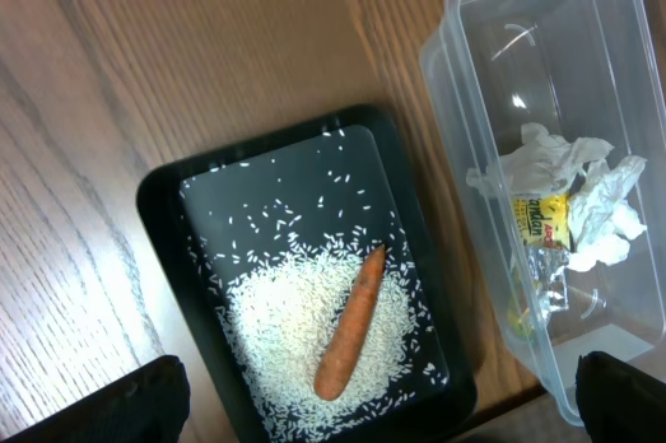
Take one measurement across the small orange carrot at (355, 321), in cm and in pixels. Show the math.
True size ~ 12.9 cm
Opposite edges: (323, 399), (385, 250)
Apparent size = sqrt((385 - 323)**2 + (399 - 250)**2) = 161 px
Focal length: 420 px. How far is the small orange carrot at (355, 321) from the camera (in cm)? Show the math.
Depth = focal length * true size / apparent size = 420 * 12.9 / 161 = 33.7 cm
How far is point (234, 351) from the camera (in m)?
0.34
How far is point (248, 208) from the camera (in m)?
0.32
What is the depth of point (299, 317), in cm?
34.2
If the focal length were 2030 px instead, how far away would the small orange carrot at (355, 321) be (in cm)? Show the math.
Depth = focal length * true size / apparent size = 2030 * 12.9 / 161 = 162.7 cm
